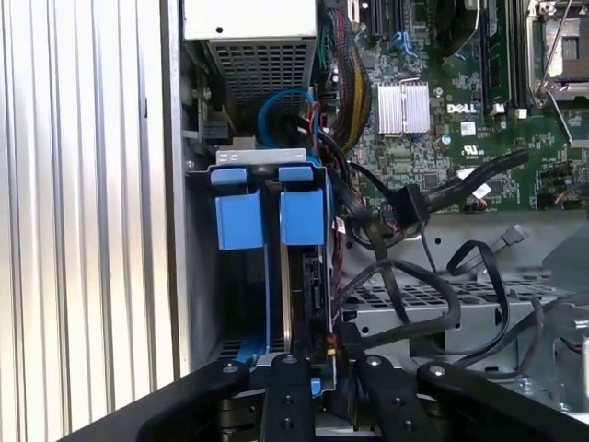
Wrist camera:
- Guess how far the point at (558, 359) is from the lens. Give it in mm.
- Looks like 200 mm.
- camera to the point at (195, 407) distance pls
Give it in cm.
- I'd estimate 9.3 cm.
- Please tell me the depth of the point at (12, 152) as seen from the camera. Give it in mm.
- That's 330 mm.
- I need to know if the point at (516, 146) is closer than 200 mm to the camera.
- Nope
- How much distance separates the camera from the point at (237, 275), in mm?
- It's roughly 312 mm from the lens.
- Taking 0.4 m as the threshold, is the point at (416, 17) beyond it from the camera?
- Nope
